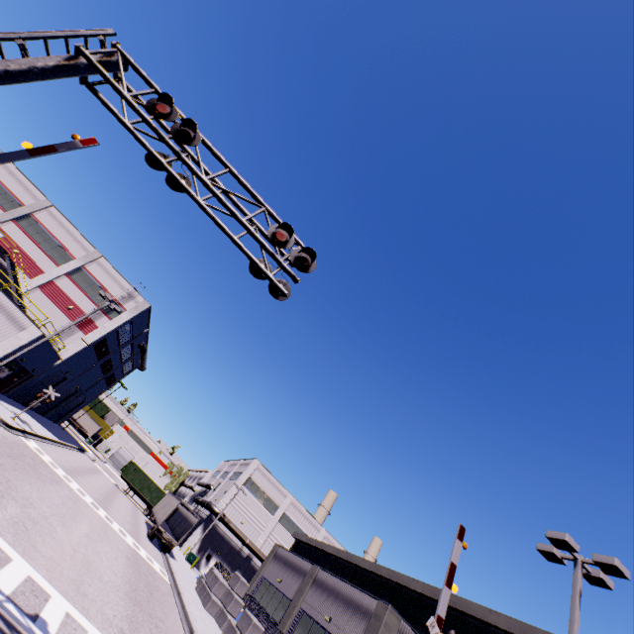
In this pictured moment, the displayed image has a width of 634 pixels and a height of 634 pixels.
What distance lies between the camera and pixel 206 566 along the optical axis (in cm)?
4356

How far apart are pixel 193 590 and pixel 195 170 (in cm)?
3174

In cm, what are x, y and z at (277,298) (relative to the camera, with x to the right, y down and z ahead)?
(-111, -52, 898)

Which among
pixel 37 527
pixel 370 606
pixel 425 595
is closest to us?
pixel 37 527

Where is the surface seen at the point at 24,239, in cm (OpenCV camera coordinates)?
(-3160, -839, 3422)

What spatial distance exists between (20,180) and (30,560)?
1717 inches

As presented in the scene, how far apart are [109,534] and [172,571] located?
8.83 metres

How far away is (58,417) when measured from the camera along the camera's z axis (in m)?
47.1

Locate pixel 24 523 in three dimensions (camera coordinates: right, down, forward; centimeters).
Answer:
(-1007, 711, 1091)

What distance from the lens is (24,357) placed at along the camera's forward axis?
2608cm

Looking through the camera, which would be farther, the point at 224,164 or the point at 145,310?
the point at 145,310

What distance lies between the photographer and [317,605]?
2045 cm

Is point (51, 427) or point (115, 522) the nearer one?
point (115, 522)

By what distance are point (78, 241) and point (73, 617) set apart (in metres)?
38.9

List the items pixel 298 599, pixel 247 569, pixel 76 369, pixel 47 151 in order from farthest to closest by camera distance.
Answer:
pixel 247 569, pixel 76 369, pixel 298 599, pixel 47 151

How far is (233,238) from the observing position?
850 centimetres

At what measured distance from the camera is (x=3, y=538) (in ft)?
29.5

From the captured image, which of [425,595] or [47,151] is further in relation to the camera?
[425,595]

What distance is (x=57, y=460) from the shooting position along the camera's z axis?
25875mm

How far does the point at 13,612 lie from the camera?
22.4 ft

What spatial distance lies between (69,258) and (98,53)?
3568 centimetres

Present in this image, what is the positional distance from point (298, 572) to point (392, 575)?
870cm

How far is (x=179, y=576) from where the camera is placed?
25781 millimetres
